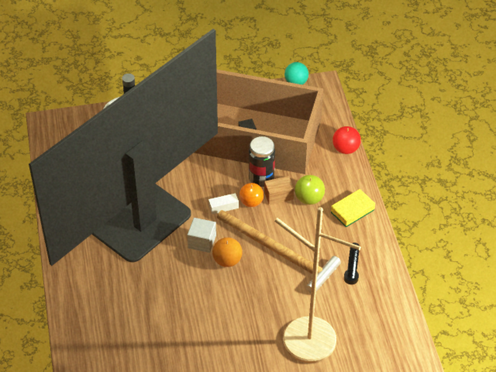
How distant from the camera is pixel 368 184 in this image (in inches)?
117.96

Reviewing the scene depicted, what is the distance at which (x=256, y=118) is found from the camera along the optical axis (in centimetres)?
314.3

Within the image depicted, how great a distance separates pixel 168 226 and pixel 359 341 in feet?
1.838

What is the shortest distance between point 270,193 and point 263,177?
58 mm

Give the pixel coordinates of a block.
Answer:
(279, 190)

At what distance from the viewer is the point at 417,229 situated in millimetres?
3968

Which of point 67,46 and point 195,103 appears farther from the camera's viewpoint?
point 67,46

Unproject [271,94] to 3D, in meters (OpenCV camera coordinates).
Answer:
(0.063, -0.244, 3.099)

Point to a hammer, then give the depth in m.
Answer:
(282, 249), 2.826 m

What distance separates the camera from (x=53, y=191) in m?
2.541

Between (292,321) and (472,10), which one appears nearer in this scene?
(292,321)

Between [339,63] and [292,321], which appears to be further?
[339,63]

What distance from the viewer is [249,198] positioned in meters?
2.905

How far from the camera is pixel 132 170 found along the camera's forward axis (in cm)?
271.3

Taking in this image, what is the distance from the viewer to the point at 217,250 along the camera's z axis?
9.130ft

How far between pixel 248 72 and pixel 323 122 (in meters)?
1.367

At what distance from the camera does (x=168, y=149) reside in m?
2.826

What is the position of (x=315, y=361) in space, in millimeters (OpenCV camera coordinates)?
(154, 398, 2640)

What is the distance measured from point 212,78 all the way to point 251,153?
0.225 meters
